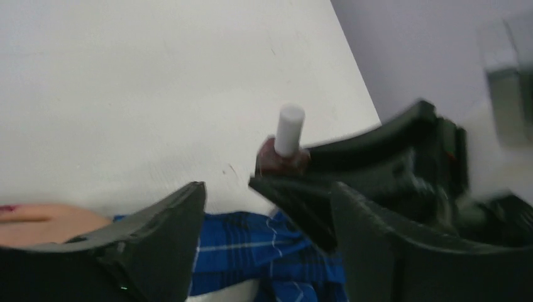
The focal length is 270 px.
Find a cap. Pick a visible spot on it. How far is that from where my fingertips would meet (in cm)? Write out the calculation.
Where the fingertips would meet: at (267, 187), depth ≈ 14.9 cm
Cap: at (290, 129), depth ≈ 16.0 cm
Ahead = object depth - fingertip depth = 16.0 - 14.9 = 1.1 cm
Right of the fingertips ≈ 1.4 cm
Down from the fingertips ≈ -3.3 cm
Distance = sqrt(ahead^2 + right^2 + down^2) = sqrt(1.1^2 + 1.4^2 + (-3.3)^2) = 3.7 cm
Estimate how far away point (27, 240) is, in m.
0.244
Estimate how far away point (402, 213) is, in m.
0.128
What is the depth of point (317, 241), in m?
0.192
